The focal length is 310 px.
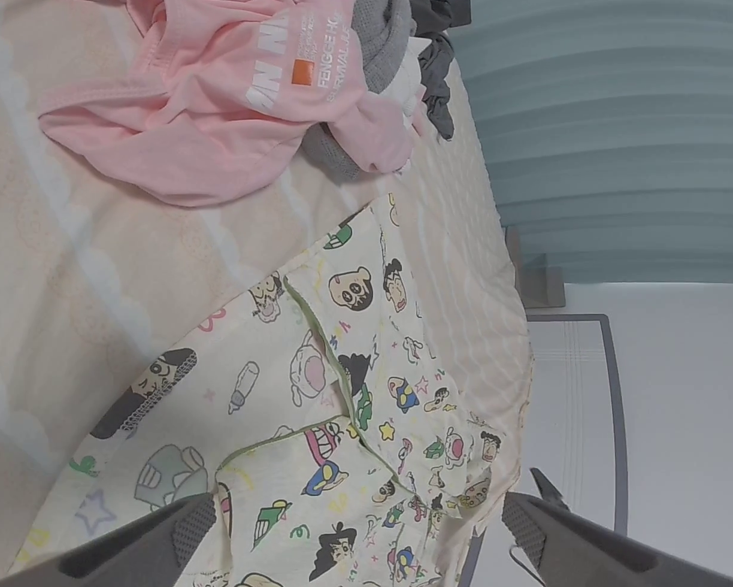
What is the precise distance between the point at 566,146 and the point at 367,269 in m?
1.397

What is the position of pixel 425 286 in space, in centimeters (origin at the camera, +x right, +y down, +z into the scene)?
(8.9, -1.2, 46.8)

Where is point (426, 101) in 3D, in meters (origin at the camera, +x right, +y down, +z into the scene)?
(0.116, -0.380, 0.568)

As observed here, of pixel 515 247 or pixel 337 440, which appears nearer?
pixel 337 440

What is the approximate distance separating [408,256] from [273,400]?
0.281 m

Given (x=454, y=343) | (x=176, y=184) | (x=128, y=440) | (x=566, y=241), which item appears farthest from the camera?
(x=566, y=241)

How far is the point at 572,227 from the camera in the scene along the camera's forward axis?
1437mm

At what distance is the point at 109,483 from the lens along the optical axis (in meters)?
0.106

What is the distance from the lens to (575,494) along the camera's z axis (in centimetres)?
70.5

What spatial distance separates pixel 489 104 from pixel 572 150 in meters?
0.410

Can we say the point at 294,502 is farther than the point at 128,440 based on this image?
Yes

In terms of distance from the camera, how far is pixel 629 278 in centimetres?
137.9

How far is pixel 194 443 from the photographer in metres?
0.149

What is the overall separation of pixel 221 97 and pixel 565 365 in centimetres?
138.1

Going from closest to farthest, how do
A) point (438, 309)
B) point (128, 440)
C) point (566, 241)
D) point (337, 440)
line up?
1. point (128, 440)
2. point (337, 440)
3. point (438, 309)
4. point (566, 241)

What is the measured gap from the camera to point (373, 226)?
0.311 meters

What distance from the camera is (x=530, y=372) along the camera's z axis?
3.118ft

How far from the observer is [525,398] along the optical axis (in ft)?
2.825

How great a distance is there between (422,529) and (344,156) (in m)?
0.468

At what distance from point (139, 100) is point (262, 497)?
247 mm

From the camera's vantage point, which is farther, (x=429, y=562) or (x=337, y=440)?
(x=429, y=562)

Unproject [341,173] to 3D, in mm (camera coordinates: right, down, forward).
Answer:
(-25, -121, 306)

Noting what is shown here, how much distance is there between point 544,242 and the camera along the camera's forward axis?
5.161ft
